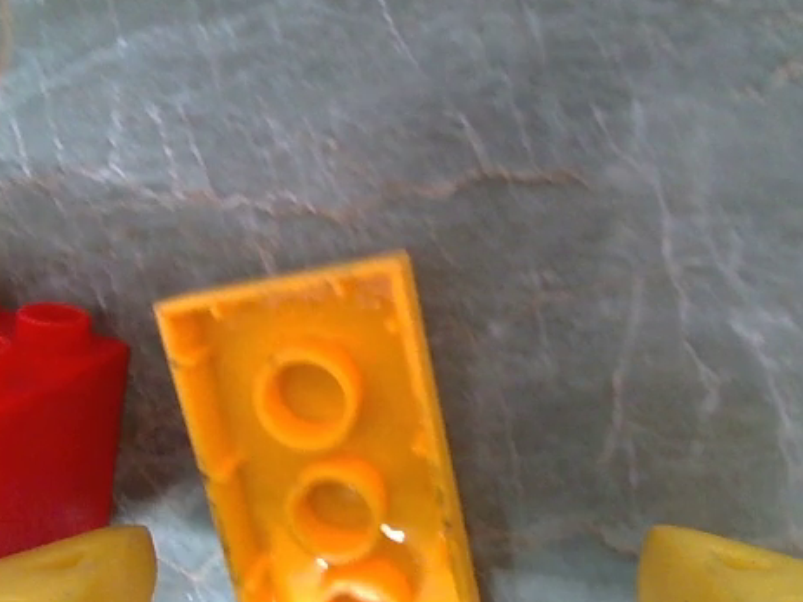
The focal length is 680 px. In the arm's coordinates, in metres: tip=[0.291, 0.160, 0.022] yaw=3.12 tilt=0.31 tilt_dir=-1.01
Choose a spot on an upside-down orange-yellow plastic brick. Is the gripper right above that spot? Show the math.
Upside-down orange-yellow plastic brick: pixel (330, 500)
Spot straight below the gripper: (400, 558)
Gap right in the picture ≈ -0.009 m
Gap up in the picture ≈ 0.009 m
Picture right, in the arm's axes = (cos(yaw), sin(yaw)) = (cos(3.12), sin(3.12)) = (-1.000, 0.022)
Picture up, in the arm's axes = (-sin(yaw), cos(yaw)) = (-0.022, -1.000)
Move = gap right * picture right + gap up * picture up = -0.009 * (-1.000, 0.022) + 0.009 * (-0.022, -1.000) = (0.009, -0.009) m
Goal = tip + move = (0.291, 0.160) + (0.009, -0.009) = (0.300, 0.151) m
Distance to move = sqrt(0.009^2 + (-0.009)^2) = 0.013 m
Lined up (within 0.02 m)? 0.013 < 0.02, so yes
